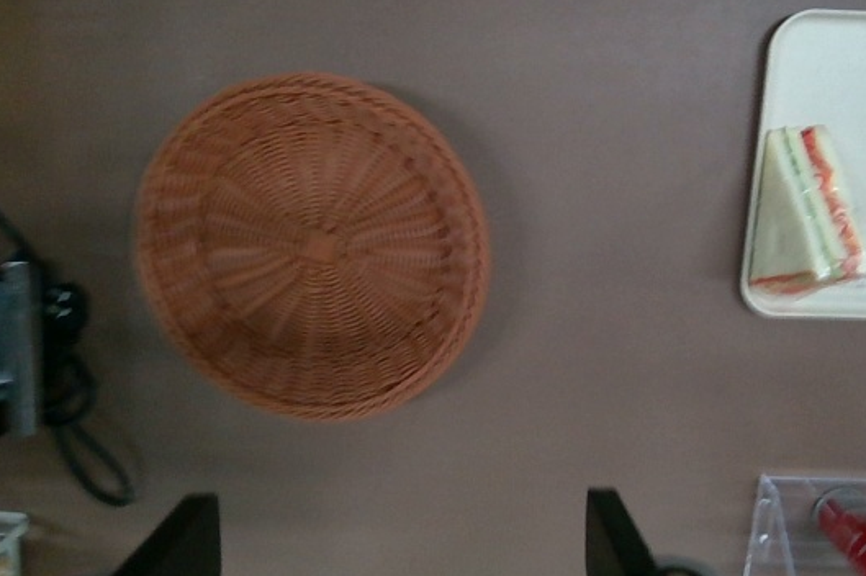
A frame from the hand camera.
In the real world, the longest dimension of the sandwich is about 143 mm.
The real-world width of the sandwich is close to 74 mm.
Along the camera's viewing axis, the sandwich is 510 mm out.
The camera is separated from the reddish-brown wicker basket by 561 mm.
